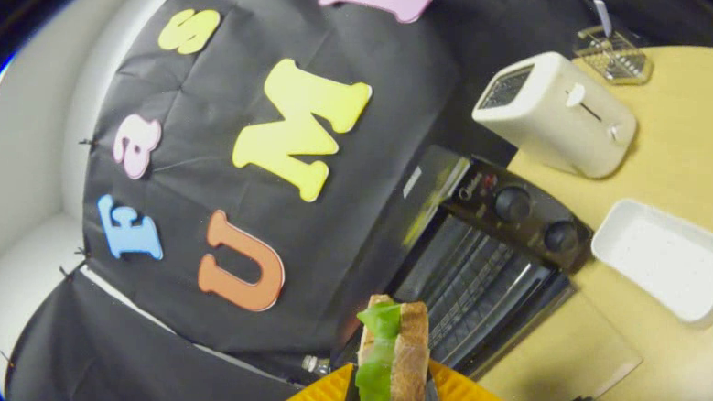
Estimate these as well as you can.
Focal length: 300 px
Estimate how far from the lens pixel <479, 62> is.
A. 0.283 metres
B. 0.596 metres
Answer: B
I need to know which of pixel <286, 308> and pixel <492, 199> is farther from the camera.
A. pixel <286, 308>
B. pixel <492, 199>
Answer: A
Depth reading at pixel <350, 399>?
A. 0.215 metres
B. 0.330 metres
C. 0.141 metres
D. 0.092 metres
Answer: D
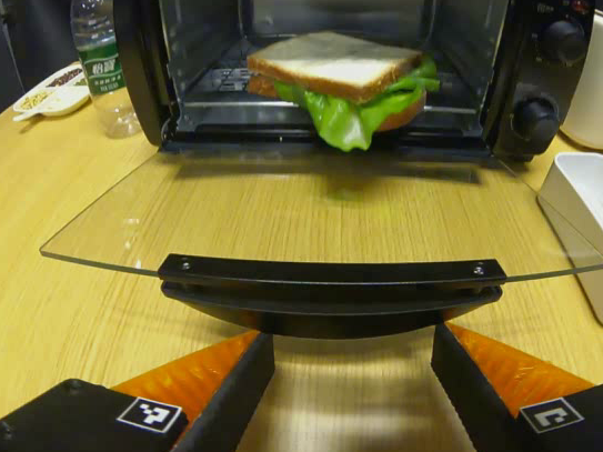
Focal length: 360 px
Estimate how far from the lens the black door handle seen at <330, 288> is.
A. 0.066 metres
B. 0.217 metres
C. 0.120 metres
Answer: C
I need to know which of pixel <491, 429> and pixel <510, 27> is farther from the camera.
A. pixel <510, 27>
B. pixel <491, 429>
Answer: A
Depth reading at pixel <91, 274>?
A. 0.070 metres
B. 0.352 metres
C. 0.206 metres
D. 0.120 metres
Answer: C
